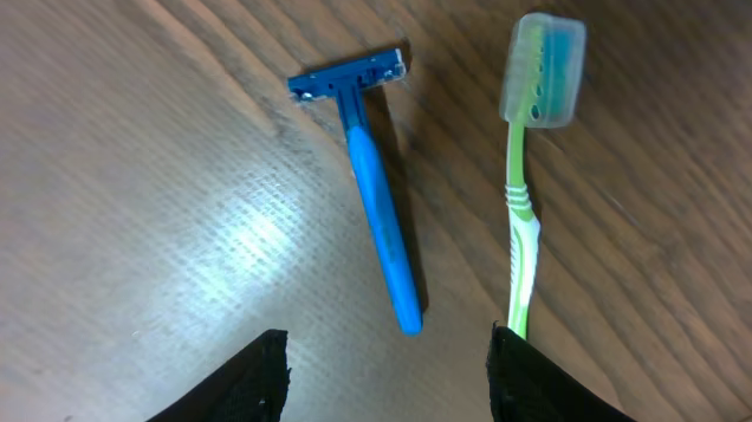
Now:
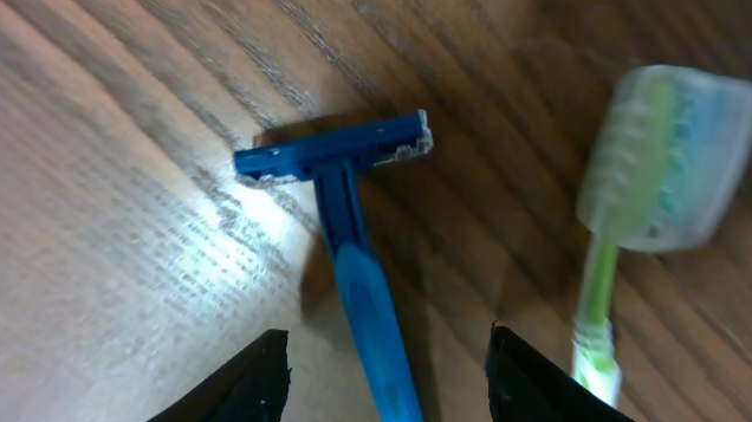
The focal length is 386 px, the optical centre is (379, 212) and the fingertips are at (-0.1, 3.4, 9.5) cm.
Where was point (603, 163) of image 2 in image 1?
[508, 78]
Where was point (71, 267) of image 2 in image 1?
[177, 172]
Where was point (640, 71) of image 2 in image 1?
[521, 20]
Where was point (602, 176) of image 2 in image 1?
[508, 85]
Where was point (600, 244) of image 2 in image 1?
[511, 129]
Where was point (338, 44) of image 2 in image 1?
[347, 14]
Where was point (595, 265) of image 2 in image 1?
[511, 143]
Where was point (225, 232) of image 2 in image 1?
[277, 140]
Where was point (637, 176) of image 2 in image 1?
[524, 80]
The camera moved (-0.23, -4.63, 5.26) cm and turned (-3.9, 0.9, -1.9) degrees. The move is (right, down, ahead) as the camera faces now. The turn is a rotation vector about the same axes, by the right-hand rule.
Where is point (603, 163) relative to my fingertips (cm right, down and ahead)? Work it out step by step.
In image 1: (508, 78)
Lens distortion: small
Corrected for the turn = (508, 78) rotated by (3.9, -0.9, 1.9) degrees = (509, 53)
Disparity in y = 53 - 163 = -110 px
Pixels from centre = 53 - 212 = -159 px
Depth = (focal length * move down - pixels from centre * move ahead) / disparity = (386 * (-4.63) - (-159) * 5.26) / (-110) = (-1787.18 - (-836.34)) / (-110) = -950.84 / (-110) = 8.6 cm
Right of the camera = (x - centre x) * depth / focal length = (603 - 379) * 8.6 / 386 = 5.0 cm
Down from the camera = (y - centre y) * depth / focal length = (163 - 212) * 8.6 / 386 = -1.1 cm
From the fingertips = (right, down, depth) - fingertips = (5.0, -1.1, 8.6) - (-0.1, 3.4, 9.5) = (5.1, -4.5, -0.9) cm
Is that point where the fingertips would close? no
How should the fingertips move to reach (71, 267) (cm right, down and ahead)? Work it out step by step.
In image 1: (177, 172)
Lens distortion: small
Corrected for the turn = (177, 172) rotated by (3.9, -0.9, 1.9) degrees = (169, 138)
Disparity in y = 138 - 267 = -129 px
Pixels from centre = 138 - 212 = -74 px
Depth = (focal length * move down - pixels from centre * move ahead) / disparity = (386 * (-4.63) - (-74) * 5.26) / (-129) = (-1787.18 - (-389.24)) / (-129) = -1397.94 / (-129) = 10.8 cm
Right of the camera = (x - centre x) * depth / focal length = (71 - 379) * 10.8 / 386 = -8.6 cm
Down from the camera = (y - centre y) * depth / focal length = (267 - 212) * 10.8 / 386 = 1.5 cm
From the fingertips = (right, down, depth) - fingertips = (-8.6, 1.5, 10.8) - (-0.1, 3.4, 9.5) = (-8.5, -1.9, 1.3) cm
Is that point where the fingertips would close? no
